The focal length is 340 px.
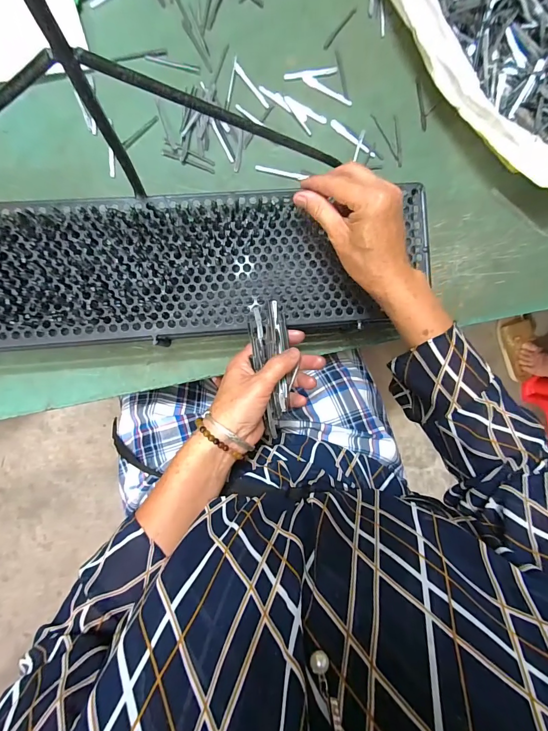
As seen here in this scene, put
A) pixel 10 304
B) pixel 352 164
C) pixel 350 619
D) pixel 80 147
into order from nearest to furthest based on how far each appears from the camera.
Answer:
1. pixel 350 619
2. pixel 352 164
3. pixel 10 304
4. pixel 80 147

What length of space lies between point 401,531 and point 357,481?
0.431ft

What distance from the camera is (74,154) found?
1.331 feet

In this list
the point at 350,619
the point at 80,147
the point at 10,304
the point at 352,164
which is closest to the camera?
the point at 350,619

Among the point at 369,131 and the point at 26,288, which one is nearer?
the point at 26,288

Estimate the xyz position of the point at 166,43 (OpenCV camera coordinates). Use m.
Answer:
(-0.131, -0.394, 0.415)

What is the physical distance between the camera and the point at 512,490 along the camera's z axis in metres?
0.270

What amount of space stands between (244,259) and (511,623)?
0.349 metres

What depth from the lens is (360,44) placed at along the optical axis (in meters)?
0.435

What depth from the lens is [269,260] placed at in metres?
0.357

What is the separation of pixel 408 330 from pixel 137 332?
26.5 centimetres

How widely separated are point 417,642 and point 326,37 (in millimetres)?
619

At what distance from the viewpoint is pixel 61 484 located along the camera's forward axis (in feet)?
3.340

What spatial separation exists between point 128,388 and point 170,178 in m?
0.263

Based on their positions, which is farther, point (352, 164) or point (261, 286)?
point (261, 286)

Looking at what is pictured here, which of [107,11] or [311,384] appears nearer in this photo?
[311,384]

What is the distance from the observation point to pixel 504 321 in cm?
107.8

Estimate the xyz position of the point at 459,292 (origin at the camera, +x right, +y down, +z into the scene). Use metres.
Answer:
(0.245, -0.097, 0.449)

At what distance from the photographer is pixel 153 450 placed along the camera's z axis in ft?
1.500

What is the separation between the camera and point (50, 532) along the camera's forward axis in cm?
101.6

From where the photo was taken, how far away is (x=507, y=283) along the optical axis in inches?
17.90

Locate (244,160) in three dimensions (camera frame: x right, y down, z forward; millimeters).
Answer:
(-36, -256, 423)

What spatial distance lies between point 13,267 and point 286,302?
0.270 metres
